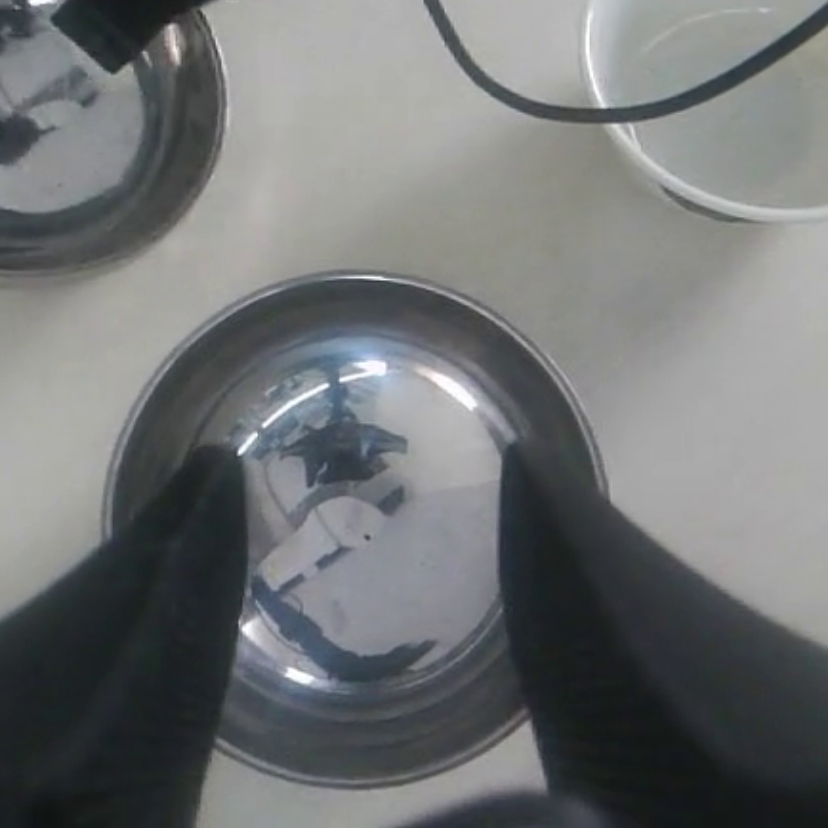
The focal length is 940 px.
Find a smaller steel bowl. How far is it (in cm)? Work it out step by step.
Location: (371, 397)
Edges: (256, 766), (424, 284)
Size in pixels = √((424 − 256)² + (766 − 284)²) = 510 px
True size ≈ 12.8 cm
Depth = focal length × true size ÷ size in pixels = 940 × 12.8 ÷ 510 = 23.6 cm
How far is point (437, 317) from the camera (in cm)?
24.9
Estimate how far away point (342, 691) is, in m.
0.24
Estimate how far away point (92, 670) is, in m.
0.07
